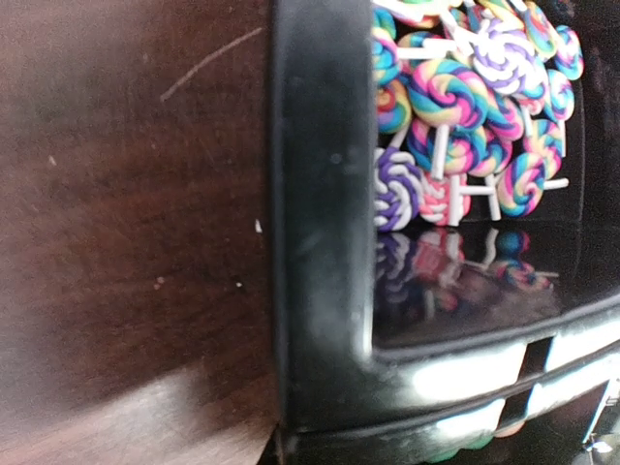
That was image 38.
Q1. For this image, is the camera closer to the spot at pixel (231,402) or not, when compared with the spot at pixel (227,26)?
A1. No.

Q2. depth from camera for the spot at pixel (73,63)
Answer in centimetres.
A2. 6.5cm.

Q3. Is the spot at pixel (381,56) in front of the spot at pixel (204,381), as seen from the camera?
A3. Yes.

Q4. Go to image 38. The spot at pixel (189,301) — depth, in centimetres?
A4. 10.2cm.

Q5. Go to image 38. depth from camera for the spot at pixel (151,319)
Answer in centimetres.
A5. 9.5cm.

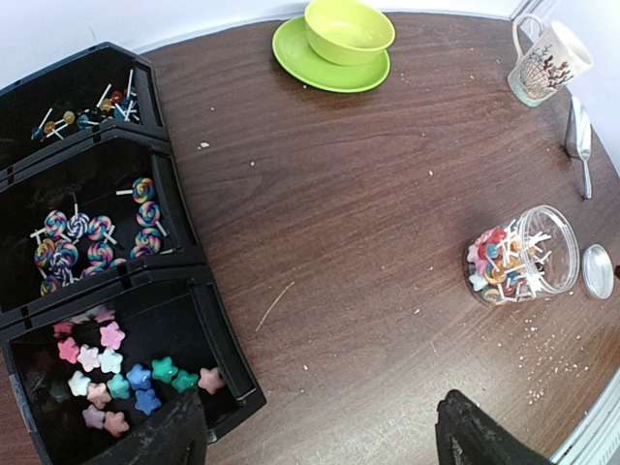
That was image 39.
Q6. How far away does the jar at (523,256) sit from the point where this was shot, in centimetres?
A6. 24.9cm.

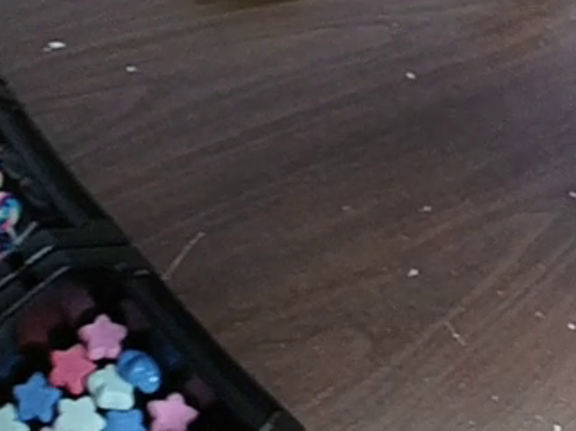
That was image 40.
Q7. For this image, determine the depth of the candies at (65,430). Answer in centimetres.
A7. 25.3cm.

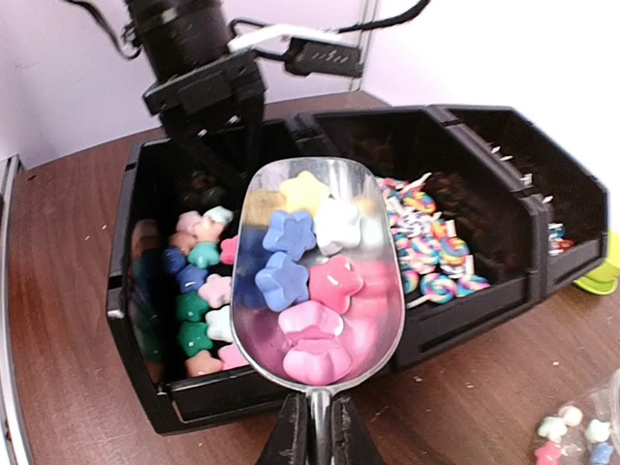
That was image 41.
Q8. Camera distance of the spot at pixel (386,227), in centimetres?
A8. 12.6cm.

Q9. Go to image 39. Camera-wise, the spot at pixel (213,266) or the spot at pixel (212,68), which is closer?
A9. The spot at pixel (213,266).

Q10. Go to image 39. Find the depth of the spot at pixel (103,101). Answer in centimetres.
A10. 28.5cm.

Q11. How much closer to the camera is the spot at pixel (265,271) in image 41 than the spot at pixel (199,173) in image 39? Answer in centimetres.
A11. 18.3cm.

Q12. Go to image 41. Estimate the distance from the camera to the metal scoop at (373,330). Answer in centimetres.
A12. 10.9cm.

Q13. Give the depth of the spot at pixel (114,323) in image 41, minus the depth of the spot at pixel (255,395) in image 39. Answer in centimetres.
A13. -11.4cm.

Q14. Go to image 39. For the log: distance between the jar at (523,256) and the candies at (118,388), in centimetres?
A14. 36.8cm.

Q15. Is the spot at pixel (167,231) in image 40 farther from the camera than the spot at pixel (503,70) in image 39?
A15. No.

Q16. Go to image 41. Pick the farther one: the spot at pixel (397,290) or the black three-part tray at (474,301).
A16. The black three-part tray at (474,301).

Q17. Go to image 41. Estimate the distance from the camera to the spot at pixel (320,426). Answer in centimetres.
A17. 7.6cm.

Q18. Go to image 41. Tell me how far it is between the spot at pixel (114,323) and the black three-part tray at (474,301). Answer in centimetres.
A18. 17.9cm.

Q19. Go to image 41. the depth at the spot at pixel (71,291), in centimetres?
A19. 23.7cm.

